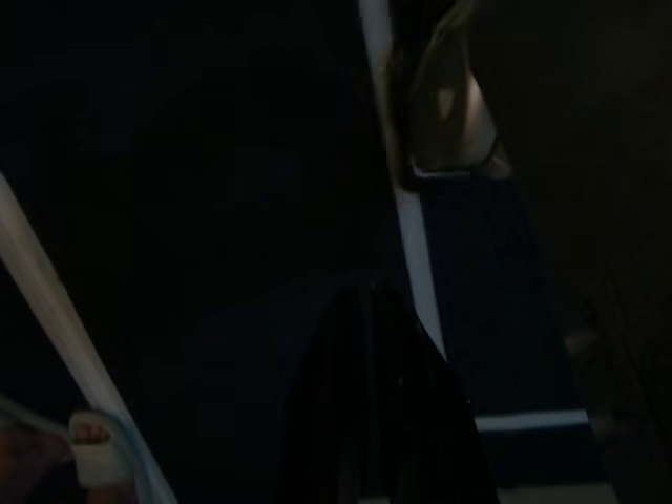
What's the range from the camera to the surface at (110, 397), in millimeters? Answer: 806 mm.
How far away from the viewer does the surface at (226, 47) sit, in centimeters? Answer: 52 cm.
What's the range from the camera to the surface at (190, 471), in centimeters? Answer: 87 cm.
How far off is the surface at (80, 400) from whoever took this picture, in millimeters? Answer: 816 mm.
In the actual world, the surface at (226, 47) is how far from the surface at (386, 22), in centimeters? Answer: 20 cm.
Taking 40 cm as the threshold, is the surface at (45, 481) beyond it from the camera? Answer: Yes.
